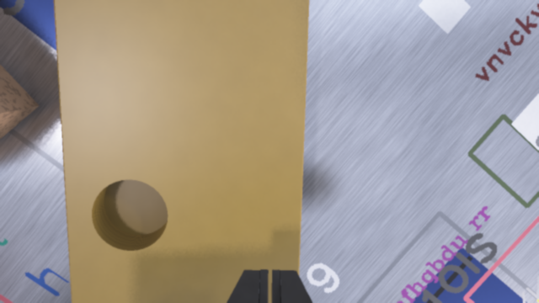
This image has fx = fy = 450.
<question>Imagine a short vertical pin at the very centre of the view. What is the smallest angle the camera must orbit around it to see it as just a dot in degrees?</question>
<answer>approximately 12°</answer>
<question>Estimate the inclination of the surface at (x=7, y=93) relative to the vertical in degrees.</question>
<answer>approximately 0°</answer>
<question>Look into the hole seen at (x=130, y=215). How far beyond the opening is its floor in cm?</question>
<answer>approximately 1.5 cm</answer>
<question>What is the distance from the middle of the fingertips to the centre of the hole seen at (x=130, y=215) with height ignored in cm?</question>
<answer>approximately 4.5 cm</answer>
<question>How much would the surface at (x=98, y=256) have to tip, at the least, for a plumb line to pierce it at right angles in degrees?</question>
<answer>approximately 0°</answer>
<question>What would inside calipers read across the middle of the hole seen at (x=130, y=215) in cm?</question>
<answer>approximately 2.4 cm</answer>
